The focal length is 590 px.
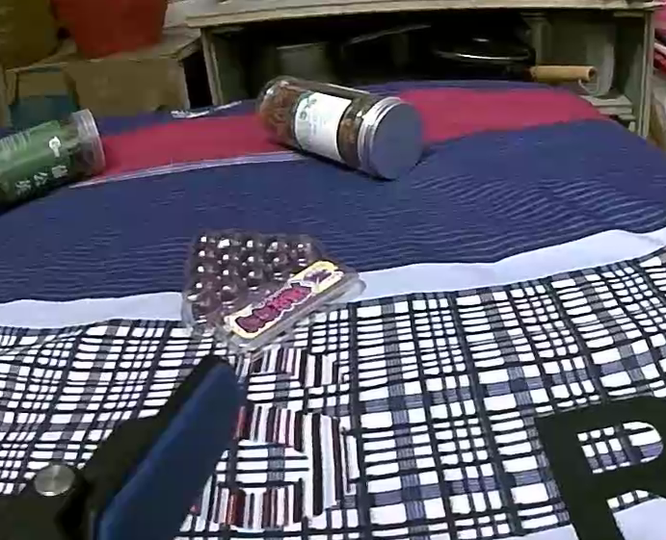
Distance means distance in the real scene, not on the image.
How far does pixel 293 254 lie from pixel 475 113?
249 mm

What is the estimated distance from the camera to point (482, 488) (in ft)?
0.654

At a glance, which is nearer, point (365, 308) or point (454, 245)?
point (365, 308)

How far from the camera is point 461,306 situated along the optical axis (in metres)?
0.293

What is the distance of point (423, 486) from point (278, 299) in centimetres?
13.3

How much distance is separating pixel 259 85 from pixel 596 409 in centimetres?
94.9

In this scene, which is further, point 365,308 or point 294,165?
point 294,165

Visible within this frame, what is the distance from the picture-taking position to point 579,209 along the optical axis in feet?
1.125

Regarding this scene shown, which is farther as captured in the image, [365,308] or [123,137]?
[123,137]

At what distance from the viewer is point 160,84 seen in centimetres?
83.4

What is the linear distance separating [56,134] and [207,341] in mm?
299

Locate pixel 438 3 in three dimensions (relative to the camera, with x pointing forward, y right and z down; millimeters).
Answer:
(816, 147, -398)

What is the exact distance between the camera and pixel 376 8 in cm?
83.7

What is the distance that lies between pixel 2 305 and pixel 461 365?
29.0cm

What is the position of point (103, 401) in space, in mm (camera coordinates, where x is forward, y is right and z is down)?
(268, -113, 65)

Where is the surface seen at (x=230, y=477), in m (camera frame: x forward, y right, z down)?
(0.221, -0.043, 0.081)

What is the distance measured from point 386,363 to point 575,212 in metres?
0.166

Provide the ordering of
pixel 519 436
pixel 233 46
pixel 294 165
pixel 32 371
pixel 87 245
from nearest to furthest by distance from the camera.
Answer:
pixel 519 436 < pixel 32 371 < pixel 87 245 < pixel 294 165 < pixel 233 46

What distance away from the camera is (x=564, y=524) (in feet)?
0.584

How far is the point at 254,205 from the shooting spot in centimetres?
42.0

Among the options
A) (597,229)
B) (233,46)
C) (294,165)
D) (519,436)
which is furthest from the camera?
(233,46)

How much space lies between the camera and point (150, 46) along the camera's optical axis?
0.909 m

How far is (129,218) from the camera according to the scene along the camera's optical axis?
43.1 cm
